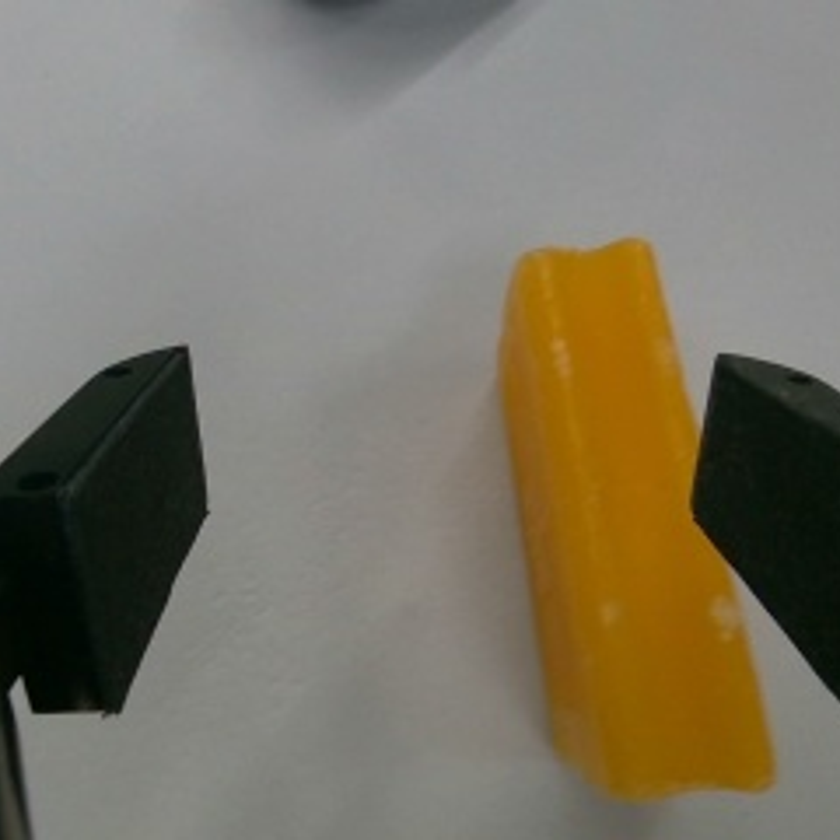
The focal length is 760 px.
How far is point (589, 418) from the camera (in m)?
0.149
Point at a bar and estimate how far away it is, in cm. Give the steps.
Location: (621, 540)
Edges: (553, 251), (673, 794)
Span in pixels = sqrt((673 - 553)^2 + (794 - 251)^2) = 556 px
Real span: about 10.6 cm
Distance = focal length * real span / span in pixels = 760 * 10.6 / 556 = 14.5 cm
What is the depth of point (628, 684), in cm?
13.5
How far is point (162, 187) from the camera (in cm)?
24.7
